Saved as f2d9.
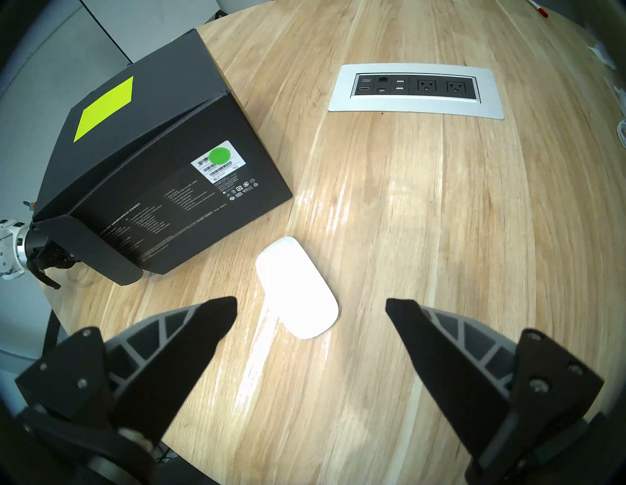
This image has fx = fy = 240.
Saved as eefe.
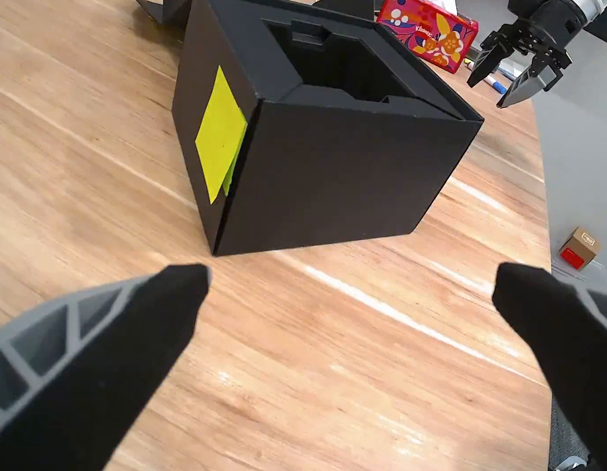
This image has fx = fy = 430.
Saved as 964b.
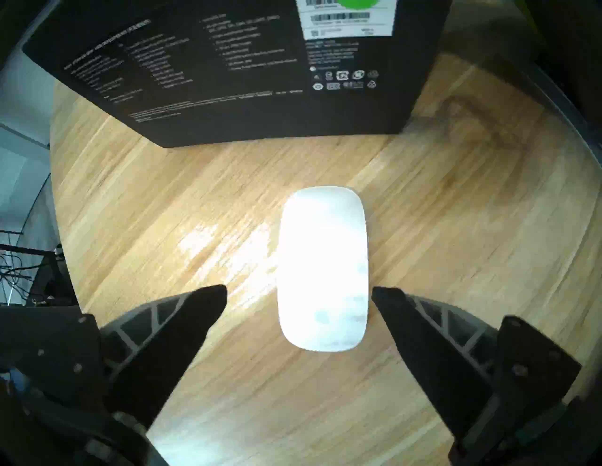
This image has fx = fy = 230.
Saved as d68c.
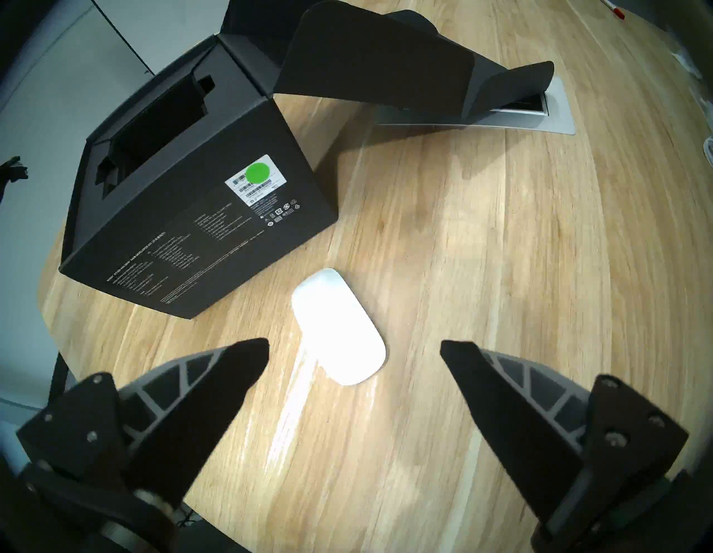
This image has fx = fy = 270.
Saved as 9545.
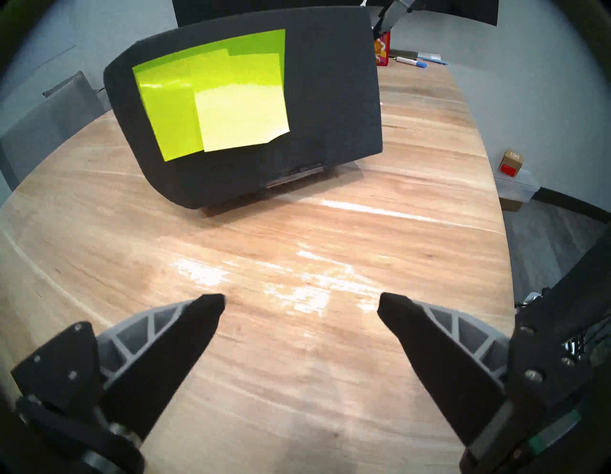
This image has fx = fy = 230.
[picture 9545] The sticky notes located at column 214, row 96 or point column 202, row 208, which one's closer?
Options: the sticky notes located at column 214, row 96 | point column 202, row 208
the sticky notes located at column 214, row 96
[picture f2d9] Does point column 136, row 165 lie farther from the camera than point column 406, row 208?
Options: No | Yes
No
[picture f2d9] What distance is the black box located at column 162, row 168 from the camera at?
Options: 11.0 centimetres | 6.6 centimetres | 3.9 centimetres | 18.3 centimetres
18.3 centimetres
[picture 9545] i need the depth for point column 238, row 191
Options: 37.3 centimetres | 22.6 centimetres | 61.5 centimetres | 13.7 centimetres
22.6 centimetres
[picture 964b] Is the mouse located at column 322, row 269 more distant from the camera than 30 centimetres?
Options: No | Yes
No
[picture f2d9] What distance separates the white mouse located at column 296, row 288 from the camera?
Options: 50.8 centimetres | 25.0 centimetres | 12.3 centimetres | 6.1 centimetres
25.0 centimetres
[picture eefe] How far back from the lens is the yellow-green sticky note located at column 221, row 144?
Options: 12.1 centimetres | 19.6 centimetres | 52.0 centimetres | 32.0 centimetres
32.0 centimetres
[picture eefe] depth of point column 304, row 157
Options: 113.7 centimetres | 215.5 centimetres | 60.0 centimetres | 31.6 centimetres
31.6 centimetres
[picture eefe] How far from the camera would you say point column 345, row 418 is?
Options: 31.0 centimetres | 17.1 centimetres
31.0 centimetres
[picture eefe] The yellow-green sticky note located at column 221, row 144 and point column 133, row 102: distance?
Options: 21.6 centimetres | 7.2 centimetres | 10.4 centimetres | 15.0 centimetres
21.6 centimetres
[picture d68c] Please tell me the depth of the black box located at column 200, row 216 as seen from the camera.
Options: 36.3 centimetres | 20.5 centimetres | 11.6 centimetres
20.5 centimetres
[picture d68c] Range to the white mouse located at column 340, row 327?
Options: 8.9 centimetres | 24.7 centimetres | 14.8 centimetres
24.7 centimetres
